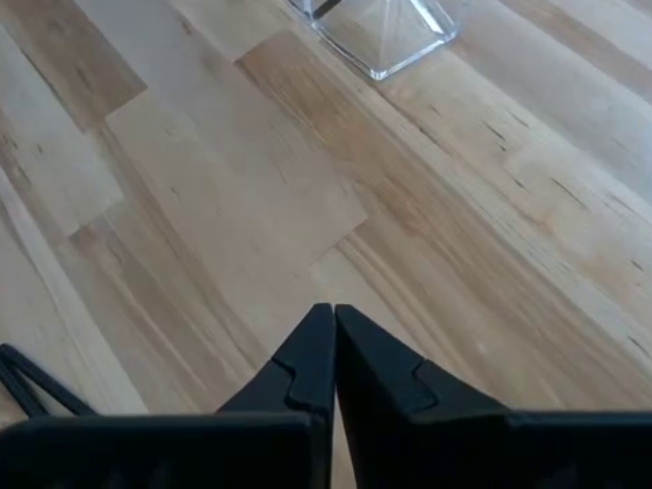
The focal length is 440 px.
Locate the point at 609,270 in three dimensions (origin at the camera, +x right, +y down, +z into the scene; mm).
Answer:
(119, 11, 193)

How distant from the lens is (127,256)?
0.201 metres

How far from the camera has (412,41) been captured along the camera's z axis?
0.788 ft

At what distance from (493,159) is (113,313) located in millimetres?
189

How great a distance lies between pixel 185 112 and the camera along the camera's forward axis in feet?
0.752

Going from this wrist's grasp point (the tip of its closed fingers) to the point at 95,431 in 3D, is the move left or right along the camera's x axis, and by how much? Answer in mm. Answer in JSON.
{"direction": "left", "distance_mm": 21}

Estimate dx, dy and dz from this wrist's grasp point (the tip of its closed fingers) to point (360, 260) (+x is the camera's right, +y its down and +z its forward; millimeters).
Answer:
(12, -12, 88)

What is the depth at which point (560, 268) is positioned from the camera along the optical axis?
194mm

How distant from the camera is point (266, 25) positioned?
248 millimetres

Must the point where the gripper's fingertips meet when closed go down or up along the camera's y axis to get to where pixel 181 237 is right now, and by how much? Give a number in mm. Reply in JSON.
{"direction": "up", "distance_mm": 22}

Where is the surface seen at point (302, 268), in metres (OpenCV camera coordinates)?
(-0.011, 0.011, 0.197)

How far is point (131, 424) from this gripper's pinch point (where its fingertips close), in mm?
79

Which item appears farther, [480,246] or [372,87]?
[372,87]

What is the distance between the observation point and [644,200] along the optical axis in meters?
0.203

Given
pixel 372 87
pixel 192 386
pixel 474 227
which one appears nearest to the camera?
pixel 192 386

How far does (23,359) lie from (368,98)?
20.4 centimetres

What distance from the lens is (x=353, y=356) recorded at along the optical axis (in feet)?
0.275

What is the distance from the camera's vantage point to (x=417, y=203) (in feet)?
0.677

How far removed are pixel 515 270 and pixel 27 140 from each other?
25.3 cm

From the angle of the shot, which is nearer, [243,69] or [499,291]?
[499,291]

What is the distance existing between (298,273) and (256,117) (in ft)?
0.288

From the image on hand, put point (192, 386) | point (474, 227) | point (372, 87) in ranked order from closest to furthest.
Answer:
1. point (192, 386)
2. point (474, 227)
3. point (372, 87)

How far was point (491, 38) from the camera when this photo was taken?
0.784 feet

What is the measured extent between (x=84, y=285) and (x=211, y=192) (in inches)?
2.88

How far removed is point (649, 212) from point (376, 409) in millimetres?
190

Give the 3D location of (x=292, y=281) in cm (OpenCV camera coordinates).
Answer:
(-1.5, 1.7, 19.5)

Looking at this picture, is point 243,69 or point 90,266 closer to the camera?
point 90,266
